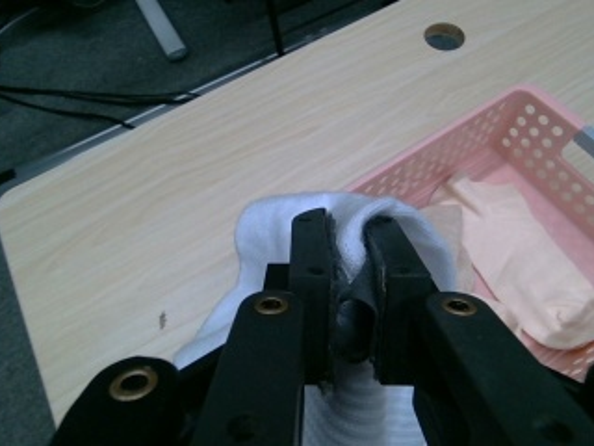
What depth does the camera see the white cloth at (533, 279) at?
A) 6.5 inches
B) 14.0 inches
B
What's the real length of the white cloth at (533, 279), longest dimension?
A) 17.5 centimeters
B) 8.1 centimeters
A
